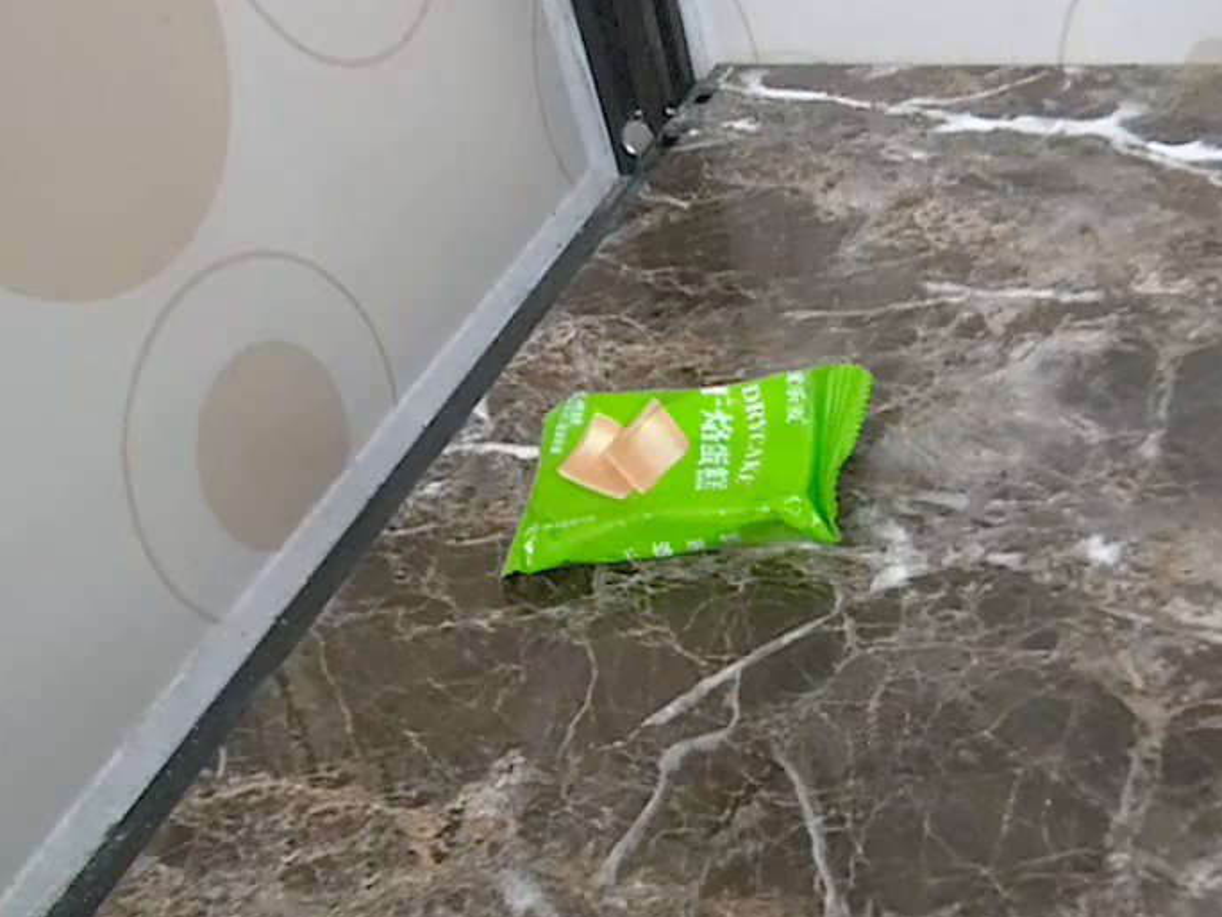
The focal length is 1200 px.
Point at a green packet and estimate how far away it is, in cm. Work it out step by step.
Pixel: (685, 467)
Opposite edges: (535, 482), (852, 451)
Apparent size = sqrt((852 - 535)^2 + (482 - 451)^2) = 319 px
True size ≈ 7.5 cm
Distance from the camera = focal length * true size / apparent size = 1200 * 7.5 / 319 = 28.2 cm
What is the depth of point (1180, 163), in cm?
33.9
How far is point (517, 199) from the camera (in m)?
0.446
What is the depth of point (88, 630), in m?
0.308
